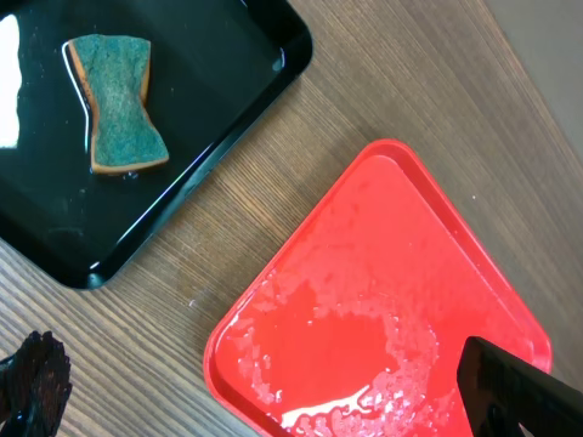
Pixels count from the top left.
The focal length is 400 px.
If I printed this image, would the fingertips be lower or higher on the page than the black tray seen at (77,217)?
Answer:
The fingertips are lower in the image.
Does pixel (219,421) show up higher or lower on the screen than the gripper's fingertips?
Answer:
Pixel (219,421) is lower in the picture.
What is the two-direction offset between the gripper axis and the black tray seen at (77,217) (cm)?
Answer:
Move the gripper 13.8 cm left and 5.5 cm down.
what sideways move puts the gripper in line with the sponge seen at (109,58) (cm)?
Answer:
Probably 10.4 cm left.
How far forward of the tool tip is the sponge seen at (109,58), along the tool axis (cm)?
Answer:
Approx. 21.7 cm.
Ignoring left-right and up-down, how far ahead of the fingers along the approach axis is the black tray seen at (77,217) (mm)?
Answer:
Around 191 mm forward.
